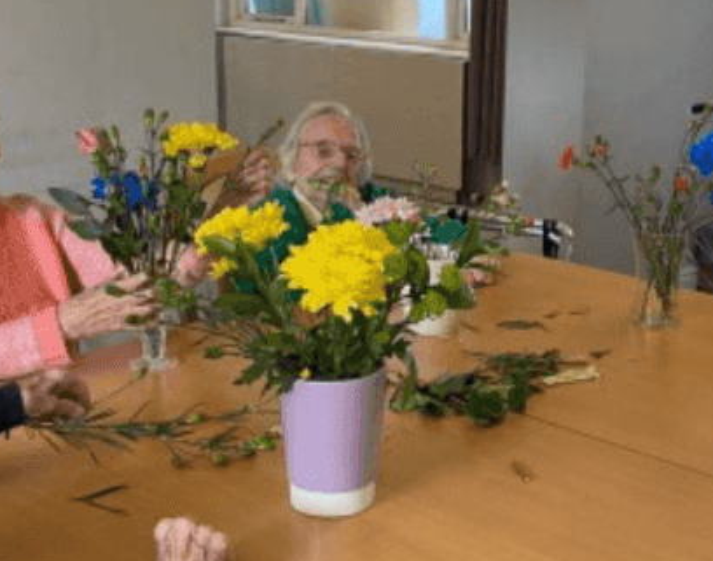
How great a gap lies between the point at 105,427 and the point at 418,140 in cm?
471

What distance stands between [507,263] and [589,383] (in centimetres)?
77

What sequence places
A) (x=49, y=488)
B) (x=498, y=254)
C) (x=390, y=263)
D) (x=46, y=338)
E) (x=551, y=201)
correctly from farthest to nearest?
(x=551, y=201), (x=498, y=254), (x=46, y=338), (x=49, y=488), (x=390, y=263)

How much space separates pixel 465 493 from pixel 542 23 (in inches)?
151

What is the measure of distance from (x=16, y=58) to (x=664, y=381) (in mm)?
2046

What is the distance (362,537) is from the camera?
155cm

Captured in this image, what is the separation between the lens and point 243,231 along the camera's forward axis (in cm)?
155

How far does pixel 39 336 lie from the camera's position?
202 centimetres

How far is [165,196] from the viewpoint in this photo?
2.01 meters

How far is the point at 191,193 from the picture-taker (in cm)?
201

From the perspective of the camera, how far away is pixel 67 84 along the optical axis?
140 inches

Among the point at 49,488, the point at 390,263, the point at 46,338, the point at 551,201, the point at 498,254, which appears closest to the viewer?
the point at 390,263

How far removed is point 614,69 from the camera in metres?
5.22

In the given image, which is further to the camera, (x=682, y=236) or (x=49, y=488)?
(x=682, y=236)

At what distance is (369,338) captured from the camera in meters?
1.50

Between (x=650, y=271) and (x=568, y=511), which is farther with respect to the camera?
(x=650, y=271)

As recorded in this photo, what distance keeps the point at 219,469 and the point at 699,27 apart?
14.3 ft

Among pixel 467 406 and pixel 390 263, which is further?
pixel 467 406

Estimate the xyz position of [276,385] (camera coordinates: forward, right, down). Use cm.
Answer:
(154, -9, 12)

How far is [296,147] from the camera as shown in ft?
9.80

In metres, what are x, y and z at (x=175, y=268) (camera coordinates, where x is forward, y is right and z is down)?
(2.14, -0.28, -0.02)

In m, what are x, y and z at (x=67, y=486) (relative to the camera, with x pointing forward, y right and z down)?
(1.71, -0.36, 0.25)

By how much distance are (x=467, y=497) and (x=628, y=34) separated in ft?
12.8
